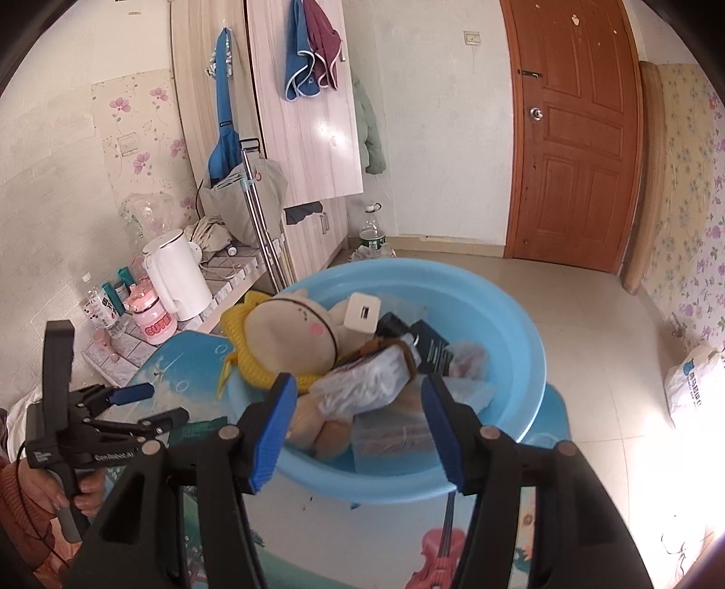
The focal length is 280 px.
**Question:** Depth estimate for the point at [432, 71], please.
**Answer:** 39.7 inches, roughly.

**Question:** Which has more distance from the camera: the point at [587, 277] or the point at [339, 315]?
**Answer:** The point at [587, 277], it's more distant.

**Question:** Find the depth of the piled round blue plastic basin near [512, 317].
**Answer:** I'd estimate 8.7 inches.

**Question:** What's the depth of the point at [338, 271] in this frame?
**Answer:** Somewhere near 12.2 inches.

